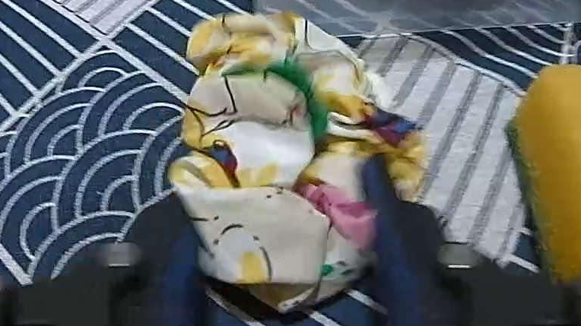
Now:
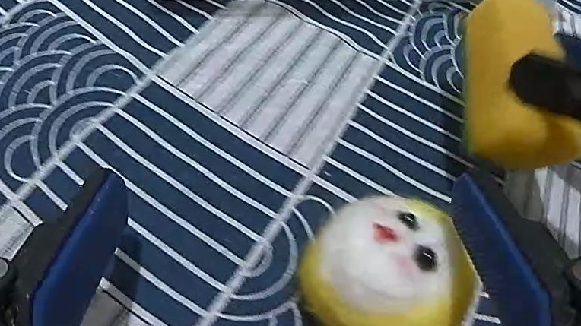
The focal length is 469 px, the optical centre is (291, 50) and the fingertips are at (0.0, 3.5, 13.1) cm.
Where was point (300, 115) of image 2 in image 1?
[476, 200]
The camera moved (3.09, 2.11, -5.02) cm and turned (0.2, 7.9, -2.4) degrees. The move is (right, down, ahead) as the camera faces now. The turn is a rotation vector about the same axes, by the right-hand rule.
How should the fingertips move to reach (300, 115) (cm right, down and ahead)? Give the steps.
In image 1: (476, 200)
Lens distortion: too large to triangulate
Depth by eye ≈ 18.1 cm
Right of the camera = (x − centre x) × depth / focal length = (300 − 291) × 18.1 / 469 = 0.3 cm
Down from the camera = (y − centre y) × depth / focal length = (115 − 50) × 18.1 / 469 = 2.5 cm
Offset = (right, down, depth) − fingertips = (0.3, 2.5, 18.1) − (0.0, 3.5, 13.1) = (0.3, -1.0, 5.0) cm
Would closing now pinch that exact spot? no
